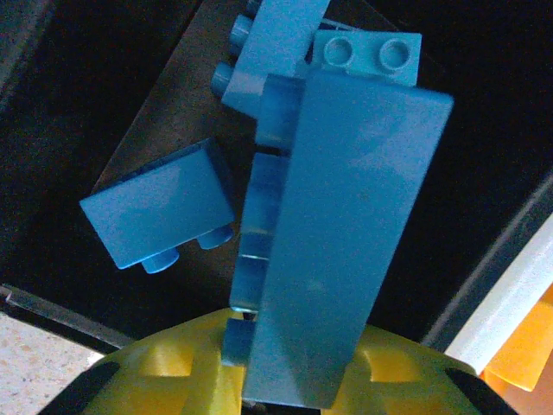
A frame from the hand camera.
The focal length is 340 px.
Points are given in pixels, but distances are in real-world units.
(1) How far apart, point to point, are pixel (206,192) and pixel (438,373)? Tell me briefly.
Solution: I'd say 60 millimetres.
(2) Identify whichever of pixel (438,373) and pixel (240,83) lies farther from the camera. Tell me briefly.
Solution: That would be pixel (240,83).
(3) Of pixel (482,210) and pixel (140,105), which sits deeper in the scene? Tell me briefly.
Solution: Pixel (140,105) lies farther out.
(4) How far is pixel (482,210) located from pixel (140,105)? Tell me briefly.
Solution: Estimated: 124 millimetres.
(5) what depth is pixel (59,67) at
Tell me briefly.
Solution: Approximately 69 millimetres.
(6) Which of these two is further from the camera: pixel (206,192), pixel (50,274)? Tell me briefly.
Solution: pixel (50,274)
